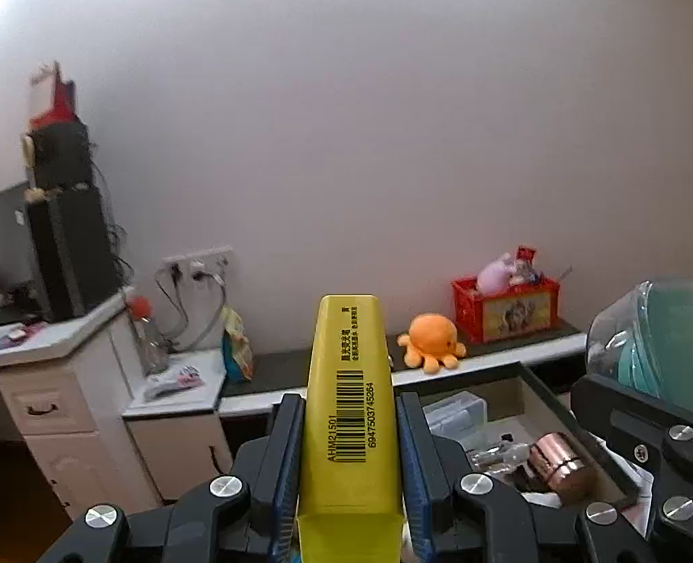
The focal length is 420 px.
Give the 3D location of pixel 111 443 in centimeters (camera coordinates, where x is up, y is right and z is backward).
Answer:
(-44.1, -65.0, -96.2)

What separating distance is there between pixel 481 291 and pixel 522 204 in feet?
1.258

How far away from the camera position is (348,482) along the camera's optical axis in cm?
9.4

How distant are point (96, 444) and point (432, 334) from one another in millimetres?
995

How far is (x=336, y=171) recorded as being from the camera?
1332 millimetres

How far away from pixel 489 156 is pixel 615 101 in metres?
0.673

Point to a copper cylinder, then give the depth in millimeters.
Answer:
(560,466), 284 millimeters

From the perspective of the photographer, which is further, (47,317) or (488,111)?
(488,111)

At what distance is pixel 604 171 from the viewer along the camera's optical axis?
1411mm

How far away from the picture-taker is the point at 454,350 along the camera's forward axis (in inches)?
47.49

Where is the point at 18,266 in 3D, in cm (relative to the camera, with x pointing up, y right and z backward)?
(6.3, -112.8, -112.1)

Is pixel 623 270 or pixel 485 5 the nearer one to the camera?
pixel 485 5

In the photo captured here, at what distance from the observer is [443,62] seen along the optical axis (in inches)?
50.06

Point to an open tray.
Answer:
(567,415)

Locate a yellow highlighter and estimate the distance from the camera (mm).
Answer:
[351,462], 98 mm

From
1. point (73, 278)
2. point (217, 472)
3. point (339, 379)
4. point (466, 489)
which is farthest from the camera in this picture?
point (217, 472)

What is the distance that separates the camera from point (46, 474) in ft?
3.021

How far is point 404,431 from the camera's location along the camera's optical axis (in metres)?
0.102

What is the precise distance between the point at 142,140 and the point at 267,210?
0.506m

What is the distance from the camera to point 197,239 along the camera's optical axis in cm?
134.2
